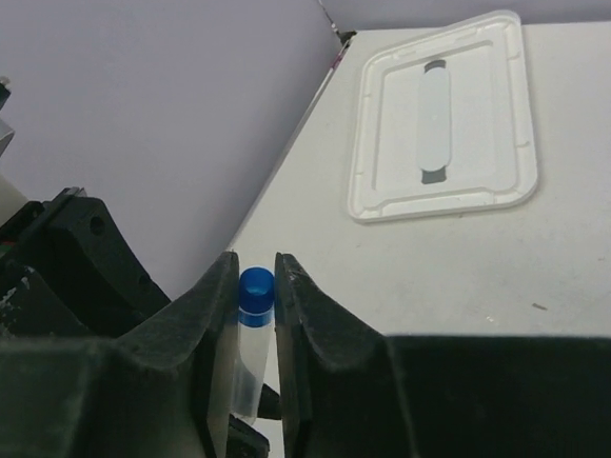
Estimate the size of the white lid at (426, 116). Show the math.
Actual size ≈ 21.6 cm
Endpoints: (356, 125), (529, 105)
Apparent size = √((529 - 356)² + (125 - 105)²) = 174 px
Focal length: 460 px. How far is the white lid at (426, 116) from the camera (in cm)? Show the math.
Distance = focal length · actual size / apparent size = 460 · 21.6 / 174 = 57.1 cm
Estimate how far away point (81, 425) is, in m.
0.034
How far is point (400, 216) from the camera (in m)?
0.542
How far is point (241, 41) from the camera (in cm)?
68.0
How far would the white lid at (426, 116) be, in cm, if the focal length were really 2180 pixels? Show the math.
Distance = focal length · actual size / apparent size = 2180 · 21.6 / 174 = 270.6 cm
